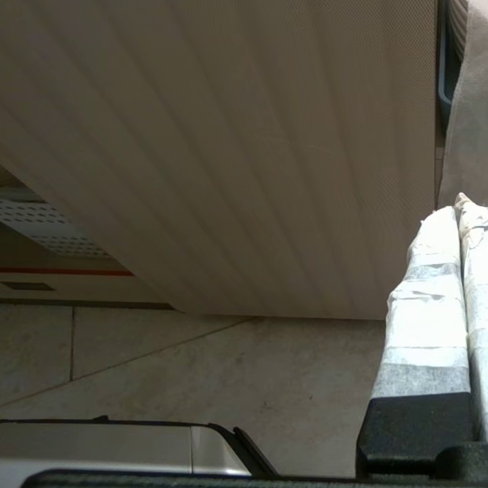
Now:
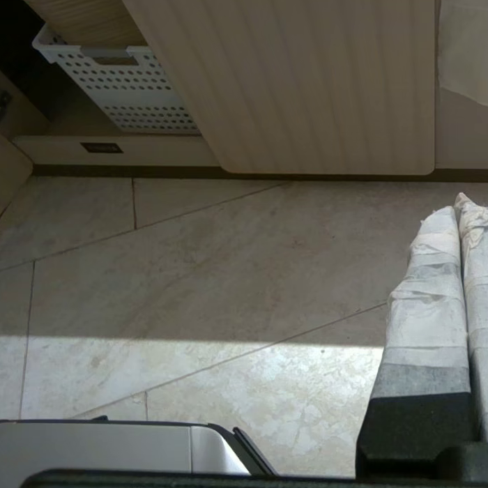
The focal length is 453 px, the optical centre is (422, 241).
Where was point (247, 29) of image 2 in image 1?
[183, 200]
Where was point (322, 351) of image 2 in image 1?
out of view
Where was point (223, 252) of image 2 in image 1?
[175, 416]
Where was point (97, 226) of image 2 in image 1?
[25, 376]
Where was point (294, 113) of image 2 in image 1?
[257, 271]
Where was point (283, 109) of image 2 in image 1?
[242, 267]
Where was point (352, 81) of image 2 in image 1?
[327, 247]
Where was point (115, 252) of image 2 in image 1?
[43, 415]
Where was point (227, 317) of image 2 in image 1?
out of view
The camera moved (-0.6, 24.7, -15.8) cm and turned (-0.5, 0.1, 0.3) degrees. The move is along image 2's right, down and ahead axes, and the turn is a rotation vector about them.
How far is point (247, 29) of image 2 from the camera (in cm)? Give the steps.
In image 1: (183, 200)
Lens distortion: small
Corrected for the turn = (183, 200) rotated by (0.5, -0.1, -0.3) degrees = (182, 197)
Shift in y = 197 - 29 = 168 px
Pixels from centre = 197 - 241 = -44 px
Depth = (focal length · move down - pixels from centre · move ahead) / shift = (453 · 24.7 - (-44) · (-15.8)) / 168 = (11189.1 - 695.2) / 168 = 10493.9 / 168 = 62.5 cm
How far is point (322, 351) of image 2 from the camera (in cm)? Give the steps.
In image 1: out of view, so can't triangulate
Depth ≈ 73.9 cm
